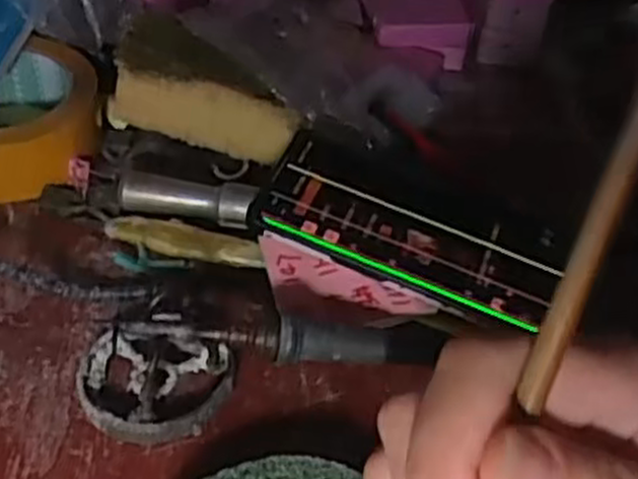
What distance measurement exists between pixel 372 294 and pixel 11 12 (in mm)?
283

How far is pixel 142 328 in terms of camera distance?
340mm

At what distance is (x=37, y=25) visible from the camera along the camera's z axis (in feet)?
1.611

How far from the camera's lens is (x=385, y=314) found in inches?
15.55

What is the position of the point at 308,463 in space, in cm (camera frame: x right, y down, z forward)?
(-0.4, 8.7, 31.6)

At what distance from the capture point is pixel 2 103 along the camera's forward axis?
52.3cm

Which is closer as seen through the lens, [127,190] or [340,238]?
[340,238]

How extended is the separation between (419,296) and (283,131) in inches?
5.55

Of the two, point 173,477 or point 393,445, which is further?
point 173,477

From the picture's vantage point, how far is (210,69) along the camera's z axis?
1.536 ft

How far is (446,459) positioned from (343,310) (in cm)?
23.0

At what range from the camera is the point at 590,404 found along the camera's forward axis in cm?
18.1

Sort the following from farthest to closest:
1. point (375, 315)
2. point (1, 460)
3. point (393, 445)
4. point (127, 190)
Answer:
point (127, 190) > point (375, 315) > point (1, 460) > point (393, 445)

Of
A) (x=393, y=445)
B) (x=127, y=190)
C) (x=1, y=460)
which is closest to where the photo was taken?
(x=393, y=445)

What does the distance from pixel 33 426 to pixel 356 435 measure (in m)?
0.140

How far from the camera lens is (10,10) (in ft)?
1.606

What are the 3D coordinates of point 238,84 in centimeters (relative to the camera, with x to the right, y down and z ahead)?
(-4.7, -9.0, 47.1)

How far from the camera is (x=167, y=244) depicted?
436mm

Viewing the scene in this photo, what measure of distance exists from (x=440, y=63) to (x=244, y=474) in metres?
0.390

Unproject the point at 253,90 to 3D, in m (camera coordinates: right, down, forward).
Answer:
(-0.038, -0.087, 0.471)

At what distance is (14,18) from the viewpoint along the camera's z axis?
0.488m

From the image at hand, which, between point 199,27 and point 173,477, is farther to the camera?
point 199,27

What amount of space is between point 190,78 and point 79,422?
204 mm
